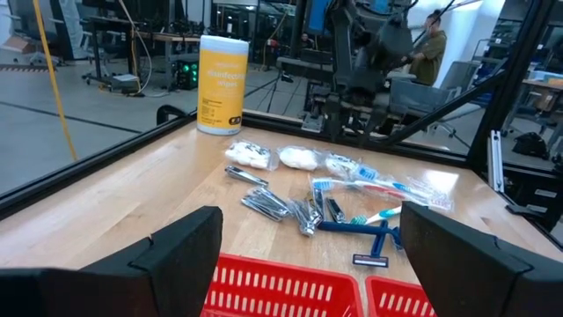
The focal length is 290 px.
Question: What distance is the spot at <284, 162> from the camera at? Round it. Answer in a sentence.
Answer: The estimated depth of the spot at <284, 162> from the camera is 54 cm.

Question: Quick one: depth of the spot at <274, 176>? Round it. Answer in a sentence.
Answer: Relative to the camera, the spot at <274, 176> sits at a depth of 52 cm.

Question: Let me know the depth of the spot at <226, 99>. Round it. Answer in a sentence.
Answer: The camera is separated from the spot at <226, 99> by 64 cm.

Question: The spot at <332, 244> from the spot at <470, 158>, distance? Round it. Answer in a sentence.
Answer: Taking depth into account, the spot at <332, 244> and the spot at <470, 158> are 53 cm apart.

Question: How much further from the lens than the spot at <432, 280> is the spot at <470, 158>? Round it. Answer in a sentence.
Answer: Subtracting the depth of the spot at <432, 280> from that of the spot at <470, 158> gives 61 cm.

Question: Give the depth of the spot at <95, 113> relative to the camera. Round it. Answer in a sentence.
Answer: The distance between the lens and the spot at <95, 113> is 318 cm.

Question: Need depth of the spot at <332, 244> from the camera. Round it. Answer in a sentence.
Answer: The scene depth at the spot at <332, 244> is 36 cm.

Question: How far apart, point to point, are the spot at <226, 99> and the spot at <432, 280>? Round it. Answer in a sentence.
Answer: As the crow flies, the spot at <226, 99> to the spot at <432, 280> is 61 cm.

